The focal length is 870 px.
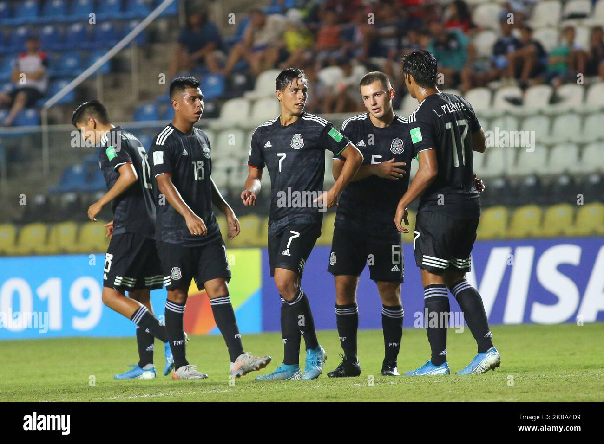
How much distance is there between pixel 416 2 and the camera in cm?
1454

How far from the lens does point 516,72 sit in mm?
13133

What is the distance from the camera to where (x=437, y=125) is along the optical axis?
222 inches

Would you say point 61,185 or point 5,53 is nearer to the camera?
point 61,185

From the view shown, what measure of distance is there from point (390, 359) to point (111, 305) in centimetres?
222

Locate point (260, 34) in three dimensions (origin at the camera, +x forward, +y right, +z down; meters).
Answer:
(14.81, -0.70, -3.19)

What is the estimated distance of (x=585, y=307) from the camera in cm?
979

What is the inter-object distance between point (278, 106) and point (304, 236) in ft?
24.1

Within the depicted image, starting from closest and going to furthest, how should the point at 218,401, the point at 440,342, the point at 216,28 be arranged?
the point at 218,401
the point at 440,342
the point at 216,28

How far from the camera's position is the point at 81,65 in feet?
51.9

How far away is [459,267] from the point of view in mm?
5777

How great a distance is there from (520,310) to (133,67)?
810 cm

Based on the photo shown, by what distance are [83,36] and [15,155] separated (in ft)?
19.0

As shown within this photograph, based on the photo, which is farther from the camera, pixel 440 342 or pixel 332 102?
pixel 332 102

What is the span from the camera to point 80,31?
16250 millimetres

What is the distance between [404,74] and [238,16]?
10541mm

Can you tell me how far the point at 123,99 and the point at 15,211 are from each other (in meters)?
4.16

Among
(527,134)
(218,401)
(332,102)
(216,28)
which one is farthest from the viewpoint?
(216,28)

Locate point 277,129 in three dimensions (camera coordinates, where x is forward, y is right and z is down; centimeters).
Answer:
(604, -17, -64)

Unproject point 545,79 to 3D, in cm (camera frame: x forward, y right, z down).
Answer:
(1283, 357, -209)

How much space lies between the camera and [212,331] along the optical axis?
10.6m

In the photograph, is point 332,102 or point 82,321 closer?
point 82,321
